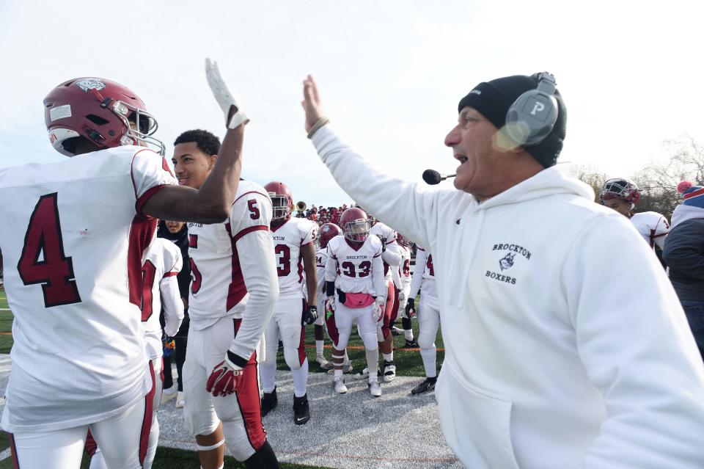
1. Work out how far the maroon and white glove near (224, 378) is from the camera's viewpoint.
~1528 millimetres.
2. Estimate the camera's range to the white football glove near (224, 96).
~1153 millimetres.
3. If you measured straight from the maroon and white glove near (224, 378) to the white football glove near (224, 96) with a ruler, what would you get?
~906 millimetres.
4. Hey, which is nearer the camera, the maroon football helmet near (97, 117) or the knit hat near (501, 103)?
The knit hat.
